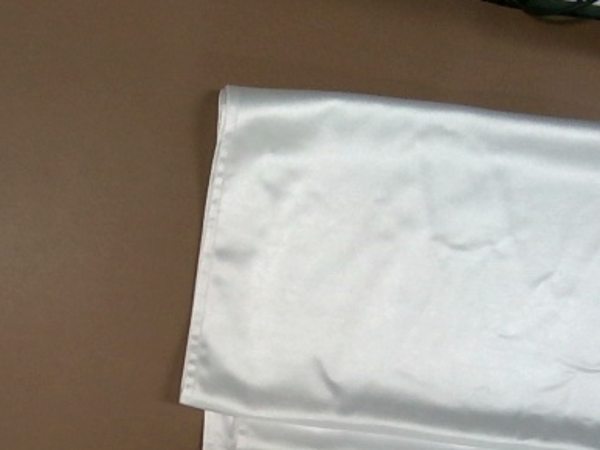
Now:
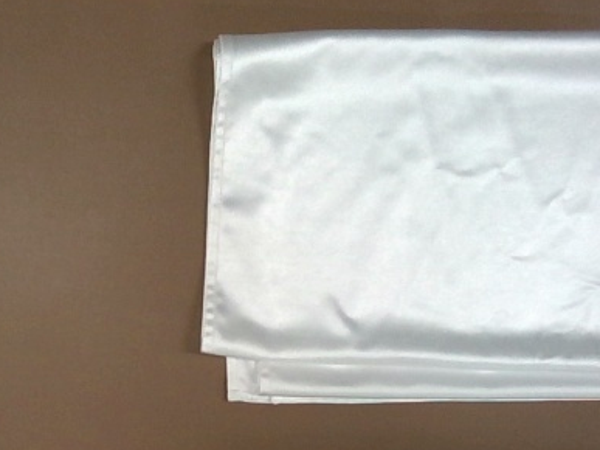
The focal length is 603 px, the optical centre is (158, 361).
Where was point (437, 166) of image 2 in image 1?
[432, 238]
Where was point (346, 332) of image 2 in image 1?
[328, 396]
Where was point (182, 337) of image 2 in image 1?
[161, 386]
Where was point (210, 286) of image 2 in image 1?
[194, 336]
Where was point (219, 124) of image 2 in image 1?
[218, 174]
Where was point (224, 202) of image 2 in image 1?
[216, 252]
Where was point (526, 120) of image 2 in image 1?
[522, 201]
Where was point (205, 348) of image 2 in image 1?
[184, 399]
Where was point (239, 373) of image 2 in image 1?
[216, 427]
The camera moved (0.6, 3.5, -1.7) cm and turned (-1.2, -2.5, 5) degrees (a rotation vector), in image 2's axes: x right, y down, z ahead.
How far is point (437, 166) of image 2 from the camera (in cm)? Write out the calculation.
Match in image 1: (432, 238)
Lens distortion: small
Without the rotation = (432, 238) rotated by (1.2, 2.5, -5) degrees = (453, 197)
Parallax in y = 197 - 166 = 31 px
Pixels from centre = 197 - 361 = -164 px
Depth = (focal length · move down - pixels from centre · move ahead) / parallax = (603 · 3.5 - (-164) · (-1.7)) / 31 = (2110.5 - 278.8) / 31 = 1831.7 / 31 = 59.1 cm
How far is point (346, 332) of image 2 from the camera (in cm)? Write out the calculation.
Match in image 1: (328, 396)
Lens distortion: small
Without the rotation = (328, 396) rotated by (1.2, 2.5, -5) degrees = (359, 367)
Parallax in y = 367 - 332 = 35 px
Pixels from centre = 367 - 361 = 6 px
Depth = (focal length · move down - pixels from centre · move ahead) / parallax = (603 · 3.5 - 6 · (-1.7)) / 35 = (2110.5 - (-10.2)) / 35 = 2120.7 / 35 = 60.6 cm
